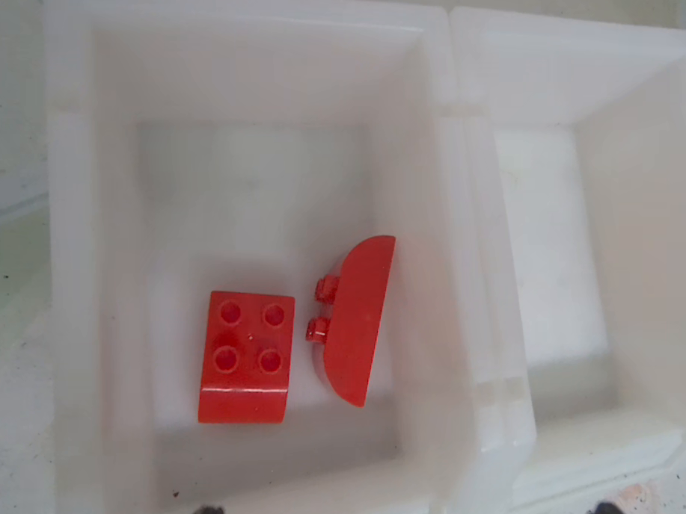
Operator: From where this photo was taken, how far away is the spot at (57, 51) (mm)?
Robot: 146 millimetres.
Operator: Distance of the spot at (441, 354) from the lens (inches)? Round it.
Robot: 7 inches.
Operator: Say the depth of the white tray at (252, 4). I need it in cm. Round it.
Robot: 16 centimetres.
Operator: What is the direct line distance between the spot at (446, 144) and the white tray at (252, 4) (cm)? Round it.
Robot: 7 centimetres.
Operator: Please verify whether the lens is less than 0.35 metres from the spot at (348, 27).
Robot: Yes.
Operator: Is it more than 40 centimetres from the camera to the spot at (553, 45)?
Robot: No.
